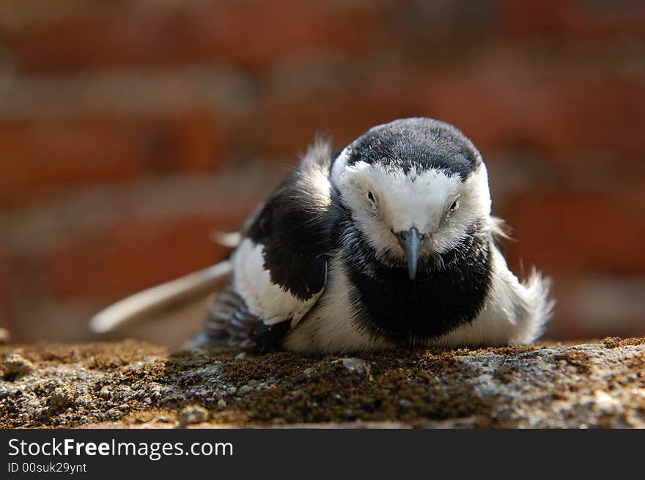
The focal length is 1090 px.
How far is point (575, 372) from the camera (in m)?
0.182
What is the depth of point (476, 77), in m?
0.320
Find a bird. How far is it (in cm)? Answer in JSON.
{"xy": [366, 256], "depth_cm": 21.7}
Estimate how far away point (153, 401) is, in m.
0.192
